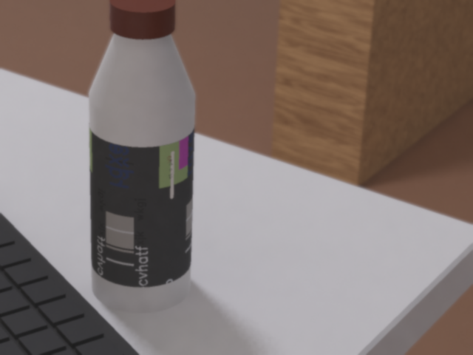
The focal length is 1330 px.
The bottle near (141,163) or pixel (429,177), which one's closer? bottle near (141,163)
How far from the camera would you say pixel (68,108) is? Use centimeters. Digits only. 86
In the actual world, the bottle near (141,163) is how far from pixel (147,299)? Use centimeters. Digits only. 7
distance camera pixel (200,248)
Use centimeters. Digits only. 71
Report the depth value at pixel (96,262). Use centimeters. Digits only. 65
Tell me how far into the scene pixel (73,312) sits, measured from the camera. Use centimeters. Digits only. 62
